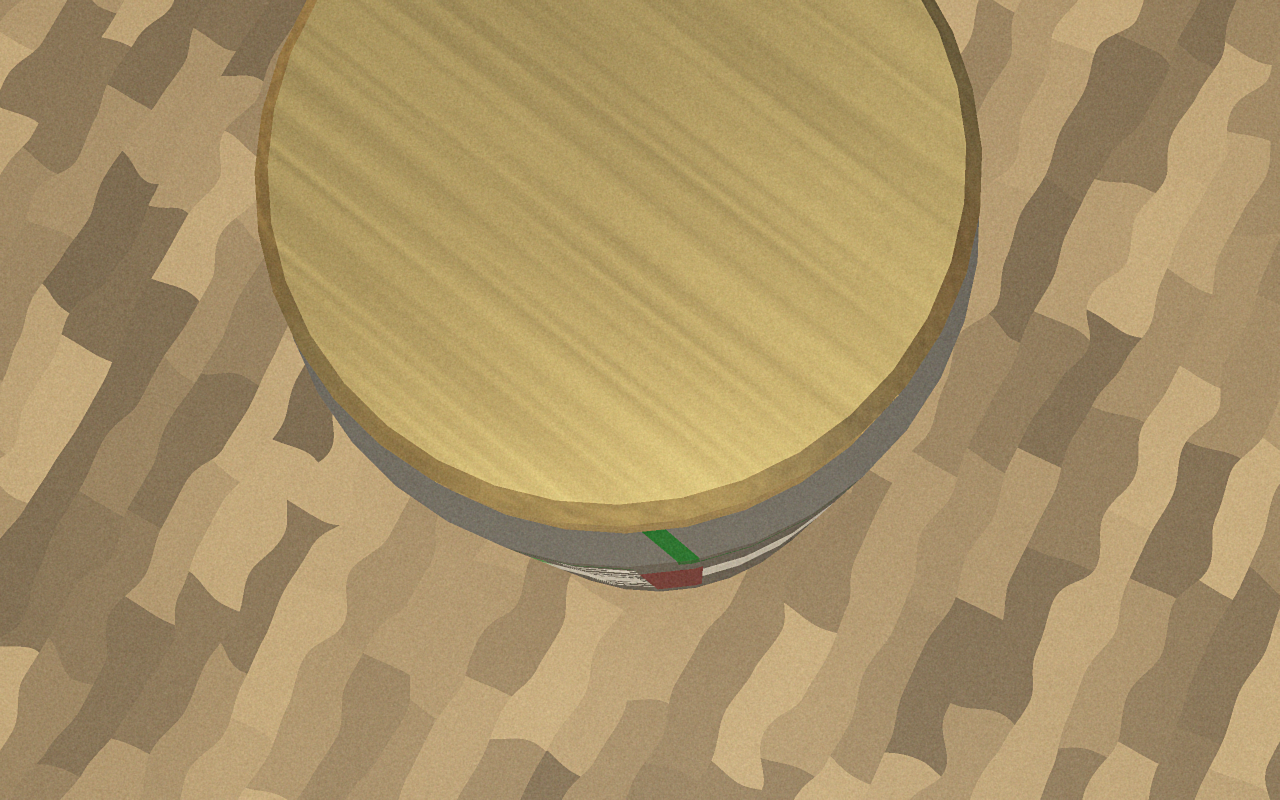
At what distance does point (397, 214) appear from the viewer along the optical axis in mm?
142

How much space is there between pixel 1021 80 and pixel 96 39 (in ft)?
0.67

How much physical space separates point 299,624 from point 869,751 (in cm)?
11.9

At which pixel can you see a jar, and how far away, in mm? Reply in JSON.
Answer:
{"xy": [622, 258], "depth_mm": 141}

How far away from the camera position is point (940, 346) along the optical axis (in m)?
0.16

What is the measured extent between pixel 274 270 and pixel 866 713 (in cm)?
17.6

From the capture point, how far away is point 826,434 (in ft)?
0.45

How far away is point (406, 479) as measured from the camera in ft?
0.52

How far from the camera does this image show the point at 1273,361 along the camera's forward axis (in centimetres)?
28.6

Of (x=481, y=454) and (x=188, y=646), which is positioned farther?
(x=188, y=646)

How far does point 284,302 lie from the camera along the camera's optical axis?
14.3 centimetres

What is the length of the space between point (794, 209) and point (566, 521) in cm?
3.9

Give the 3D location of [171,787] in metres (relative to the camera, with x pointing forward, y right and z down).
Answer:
(0.282, -0.095, 0.079)

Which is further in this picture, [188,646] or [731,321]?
[188,646]

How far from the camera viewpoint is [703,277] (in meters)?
0.14

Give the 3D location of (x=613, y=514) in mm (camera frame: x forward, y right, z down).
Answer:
(137, -3, 11)

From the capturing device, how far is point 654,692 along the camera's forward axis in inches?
11.06

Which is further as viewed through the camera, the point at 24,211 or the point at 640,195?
the point at 24,211
